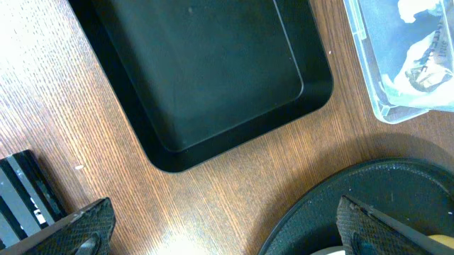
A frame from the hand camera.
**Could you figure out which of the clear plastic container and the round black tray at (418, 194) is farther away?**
the round black tray

